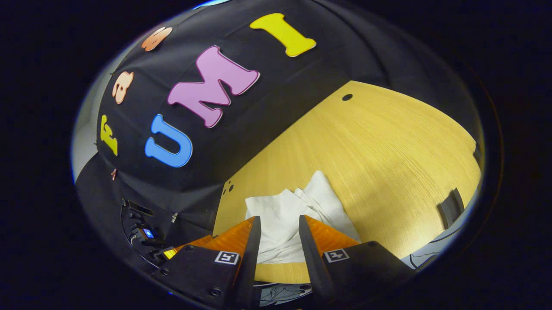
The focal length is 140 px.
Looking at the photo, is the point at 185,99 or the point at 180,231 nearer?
the point at 185,99

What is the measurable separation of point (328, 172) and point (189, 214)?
1.102 metres

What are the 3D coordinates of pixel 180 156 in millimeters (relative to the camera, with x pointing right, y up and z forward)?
(-534, 15, 637)

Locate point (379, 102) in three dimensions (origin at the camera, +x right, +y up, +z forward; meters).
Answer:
(0.375, 0.233, 0.359)

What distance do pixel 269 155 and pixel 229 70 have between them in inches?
20.23

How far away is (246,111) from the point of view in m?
0.594

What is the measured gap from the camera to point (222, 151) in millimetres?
712

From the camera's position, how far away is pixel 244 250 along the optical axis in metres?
0.079

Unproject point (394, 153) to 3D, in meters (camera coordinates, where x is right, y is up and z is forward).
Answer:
(0.283, 0.015, 0.243)

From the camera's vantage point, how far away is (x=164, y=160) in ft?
2.011

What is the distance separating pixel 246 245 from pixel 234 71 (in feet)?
2.011

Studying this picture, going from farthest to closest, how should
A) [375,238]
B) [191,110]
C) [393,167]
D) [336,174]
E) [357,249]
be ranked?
[191,110] > [336,174] > [393,167] > [375,238] > [357,249]

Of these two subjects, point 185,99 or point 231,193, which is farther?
point 231,193

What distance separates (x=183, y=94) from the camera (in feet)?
1.416

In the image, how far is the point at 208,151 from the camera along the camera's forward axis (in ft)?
2.236

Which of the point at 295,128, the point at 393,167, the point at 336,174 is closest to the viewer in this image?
the point at 393,167

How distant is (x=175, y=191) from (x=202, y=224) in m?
0.431

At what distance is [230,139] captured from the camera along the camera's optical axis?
2.220 feet

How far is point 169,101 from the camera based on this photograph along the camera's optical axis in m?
0.425

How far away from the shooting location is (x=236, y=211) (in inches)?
25.12

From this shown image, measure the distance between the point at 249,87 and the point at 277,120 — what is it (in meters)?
0.239

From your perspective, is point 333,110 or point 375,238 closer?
point 375,238

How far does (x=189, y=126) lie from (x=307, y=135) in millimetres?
550
